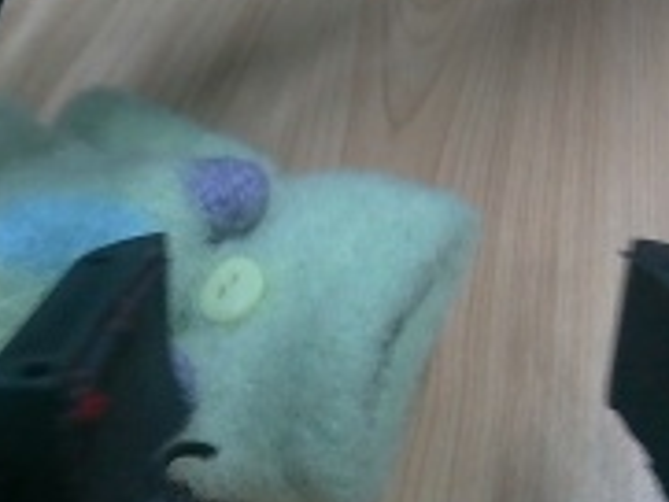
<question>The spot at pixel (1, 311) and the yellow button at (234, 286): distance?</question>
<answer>Approximately 3.5 cm</answer>
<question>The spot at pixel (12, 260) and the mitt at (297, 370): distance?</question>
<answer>Approximately 4.5 cm</answer>
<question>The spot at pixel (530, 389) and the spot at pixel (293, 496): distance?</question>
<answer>Approximately 5.0 cm</answer>
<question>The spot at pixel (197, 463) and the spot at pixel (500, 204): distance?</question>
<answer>Approximately 8.7 cm</answer>
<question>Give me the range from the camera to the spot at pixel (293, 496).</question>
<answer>Approximately 11.9 cm</answer>
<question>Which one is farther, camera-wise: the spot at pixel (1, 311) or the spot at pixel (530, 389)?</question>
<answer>The spot at pixel (530, 389)</answer>
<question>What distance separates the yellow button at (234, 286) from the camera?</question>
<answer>Approximately 12.6 cm</answer>
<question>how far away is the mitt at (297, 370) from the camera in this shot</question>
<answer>Approximately 11.8 cm</answer>
